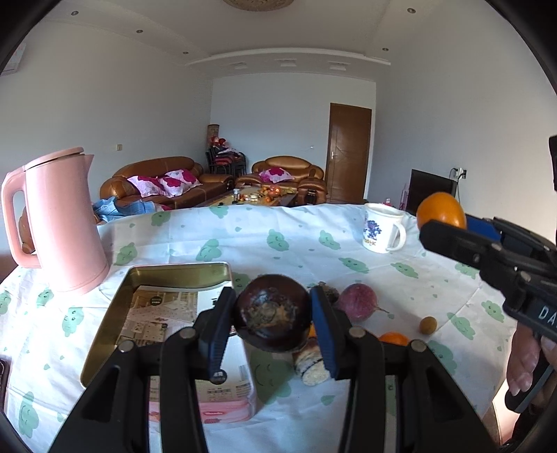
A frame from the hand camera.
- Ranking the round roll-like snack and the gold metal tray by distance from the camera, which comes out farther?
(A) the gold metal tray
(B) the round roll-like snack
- (A)
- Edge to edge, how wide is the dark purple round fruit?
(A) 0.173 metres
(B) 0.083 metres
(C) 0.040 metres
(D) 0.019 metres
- (C)
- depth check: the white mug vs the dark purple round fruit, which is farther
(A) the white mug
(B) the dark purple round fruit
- (A)
